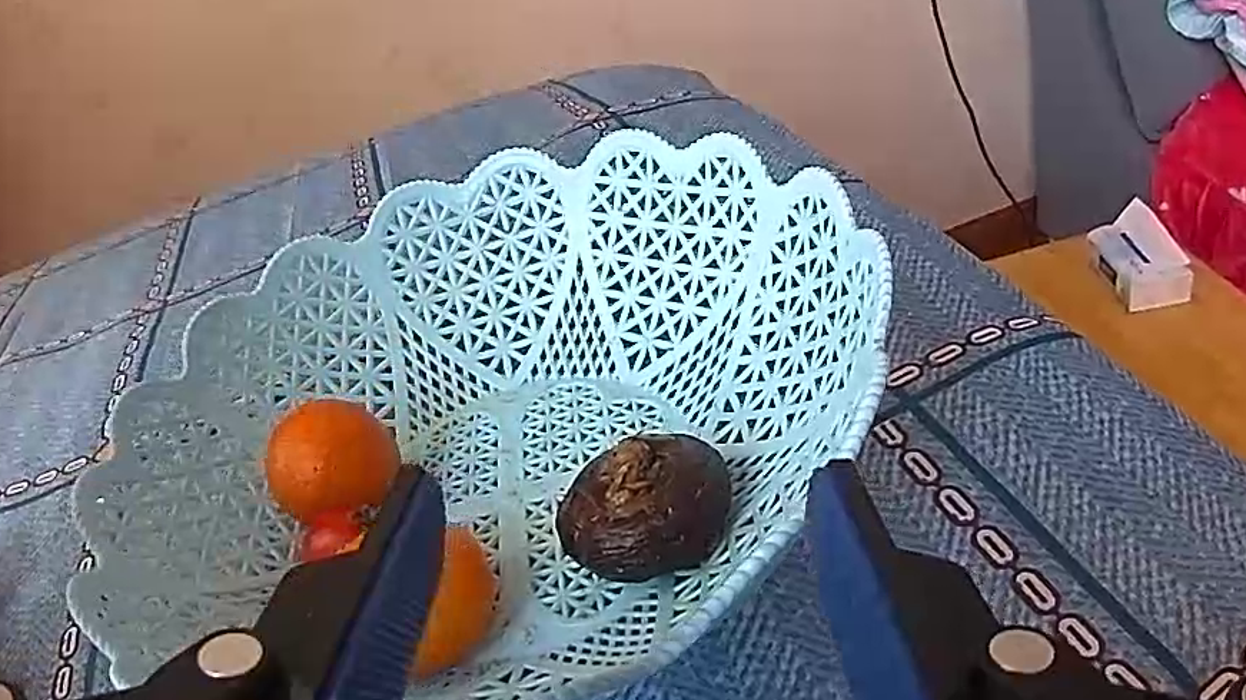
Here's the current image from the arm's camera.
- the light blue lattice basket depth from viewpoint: 297 mm.
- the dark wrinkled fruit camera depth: 189 mm.
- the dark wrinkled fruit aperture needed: 40 mm.
